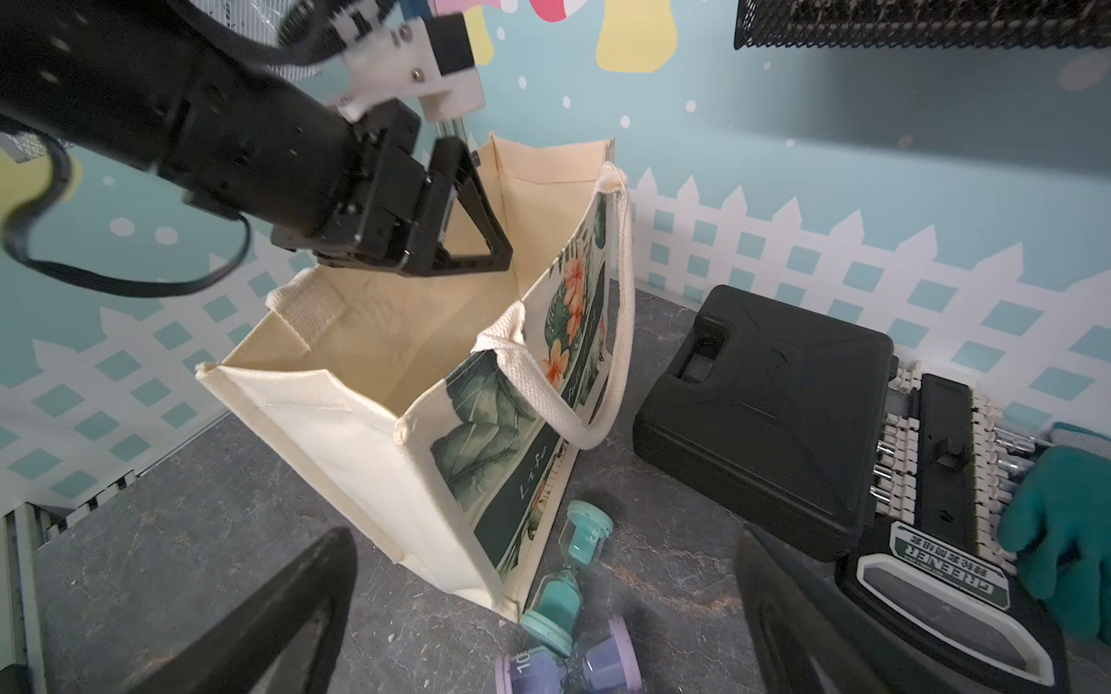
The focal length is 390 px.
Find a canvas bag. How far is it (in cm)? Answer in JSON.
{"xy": [430, 396], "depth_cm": 17.0}
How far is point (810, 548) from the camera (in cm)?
32.7
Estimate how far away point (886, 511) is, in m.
0.344
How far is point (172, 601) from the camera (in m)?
0.369
